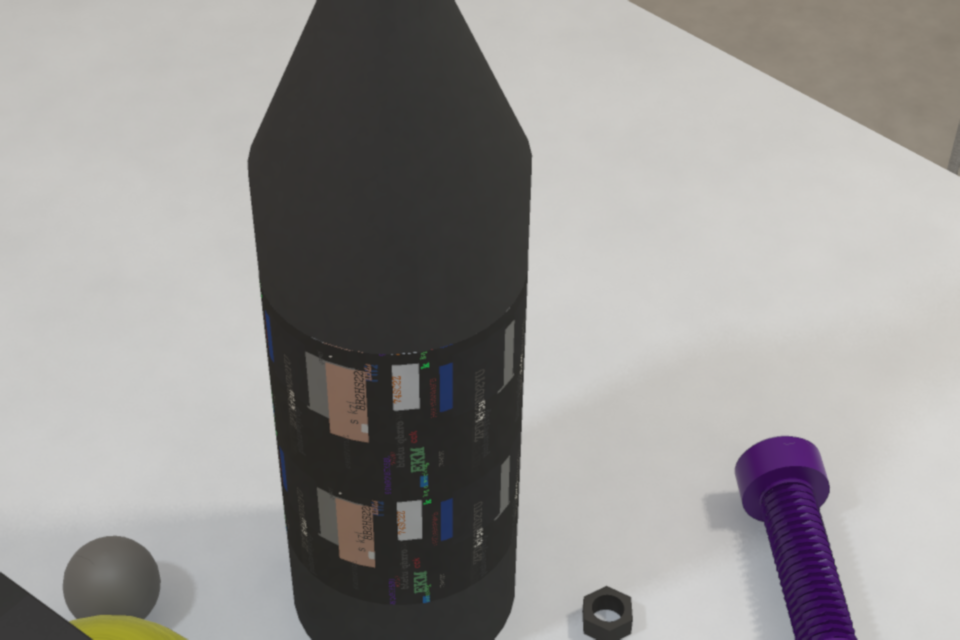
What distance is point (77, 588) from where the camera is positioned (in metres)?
0.551

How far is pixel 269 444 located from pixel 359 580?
0.391 ft

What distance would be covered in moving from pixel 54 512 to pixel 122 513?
0.024m

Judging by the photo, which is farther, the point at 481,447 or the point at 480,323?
the point at 481,447

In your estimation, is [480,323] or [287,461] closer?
[480,323]

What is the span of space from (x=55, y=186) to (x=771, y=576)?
35.1cm

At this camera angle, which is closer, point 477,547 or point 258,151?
point 258,151

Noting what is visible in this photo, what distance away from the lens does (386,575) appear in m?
0.520

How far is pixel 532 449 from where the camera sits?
0.630 m

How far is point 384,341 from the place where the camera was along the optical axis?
45.0 cm

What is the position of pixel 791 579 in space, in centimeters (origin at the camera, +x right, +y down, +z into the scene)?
(10.3, 8.6, 56.4)

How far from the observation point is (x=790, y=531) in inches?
22.56

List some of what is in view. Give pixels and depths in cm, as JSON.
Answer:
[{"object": "ball", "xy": [111, 579], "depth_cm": 54.9}, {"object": "bolt", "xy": [796, 532], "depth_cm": 57.2}]

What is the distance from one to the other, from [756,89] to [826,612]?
0.316 meters

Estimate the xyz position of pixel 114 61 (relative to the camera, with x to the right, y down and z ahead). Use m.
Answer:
(-0.172, -0.122, 0.803)

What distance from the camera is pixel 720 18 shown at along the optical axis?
81.98 inches

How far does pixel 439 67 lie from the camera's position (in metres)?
0.417

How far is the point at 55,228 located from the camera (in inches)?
28.22
